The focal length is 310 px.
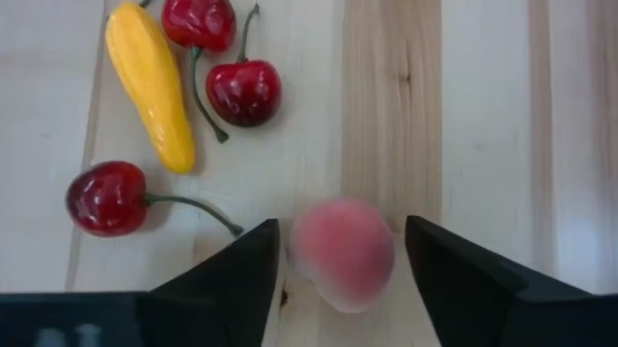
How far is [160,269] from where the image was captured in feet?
0.362

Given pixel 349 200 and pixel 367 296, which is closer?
pixel 367 296

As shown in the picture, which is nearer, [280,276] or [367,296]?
[367,296]

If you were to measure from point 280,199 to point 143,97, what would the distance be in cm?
5.7

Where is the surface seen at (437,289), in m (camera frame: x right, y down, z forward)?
(0.034, 0.030, 0.084)

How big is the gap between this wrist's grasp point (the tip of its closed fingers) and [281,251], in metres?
0.022

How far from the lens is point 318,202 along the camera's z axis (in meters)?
0.114

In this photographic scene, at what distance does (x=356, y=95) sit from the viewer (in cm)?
11.9

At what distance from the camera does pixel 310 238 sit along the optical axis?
0.290 ft

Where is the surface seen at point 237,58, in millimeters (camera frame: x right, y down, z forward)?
(-29, -45, 119)

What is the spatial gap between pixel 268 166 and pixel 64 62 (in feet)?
0.290

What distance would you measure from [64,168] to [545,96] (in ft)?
0.605

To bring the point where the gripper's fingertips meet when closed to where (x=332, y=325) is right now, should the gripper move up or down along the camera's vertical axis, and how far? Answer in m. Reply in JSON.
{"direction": "down", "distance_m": 0.033}

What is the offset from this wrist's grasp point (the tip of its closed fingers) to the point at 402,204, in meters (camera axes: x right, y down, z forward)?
(0.023, -0.009, 0.005)

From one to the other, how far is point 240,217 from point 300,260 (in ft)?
0.107

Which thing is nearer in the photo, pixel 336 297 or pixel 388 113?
pixel 336 297

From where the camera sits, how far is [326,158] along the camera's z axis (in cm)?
11.6

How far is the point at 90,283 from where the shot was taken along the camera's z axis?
0.109m

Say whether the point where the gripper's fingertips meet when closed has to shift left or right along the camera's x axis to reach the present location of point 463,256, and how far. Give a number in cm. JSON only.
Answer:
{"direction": "right", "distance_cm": 2.6}

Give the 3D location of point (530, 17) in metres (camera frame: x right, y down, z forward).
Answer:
(0.088, -0.064, 0.125)

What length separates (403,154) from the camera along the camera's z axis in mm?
117

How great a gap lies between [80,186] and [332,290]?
8.4 cm

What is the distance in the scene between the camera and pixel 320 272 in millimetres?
86

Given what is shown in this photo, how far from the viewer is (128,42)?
0.104 metres
